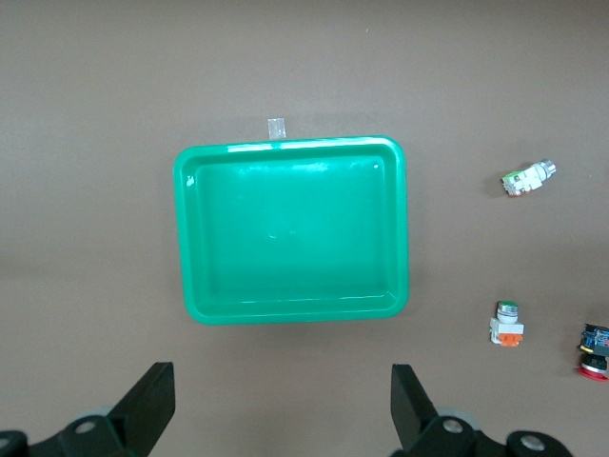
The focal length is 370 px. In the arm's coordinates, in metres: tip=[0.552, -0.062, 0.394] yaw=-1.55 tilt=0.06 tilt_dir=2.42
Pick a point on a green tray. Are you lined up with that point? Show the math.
Green tray: at (292, 235)
Going straight down, the gripper lands at: (311, 239)
Gap right in the picture ≈ -0.029 m
Gap up in the picture ≈ 0.006 m
Picture right, in the arm's axes = (cos(yaw), sin(yaw)) = (cos(-1.55), sin(-1.55)) = (0.021, -1.000)
Picture up, in the arm's axes = (-sin(yaw), cos(yaw)) = (1.000, 0.021)
Move = gap right * picture right + gap up * picture up = -0.029 * (0.021, -1.000) + 0.006 * (1.000, 0.021) = (0.005, 0.029) m
Goal = tip + move = (0.552, -0.062) + (0.005, 0.029) = (0.557, -0.033) m
Distance to move = sqrt(0.005^2 + 0.029^2) = 0.029 m
Lined up (within 0.02 m)? 0.029 >= 0.02, so no
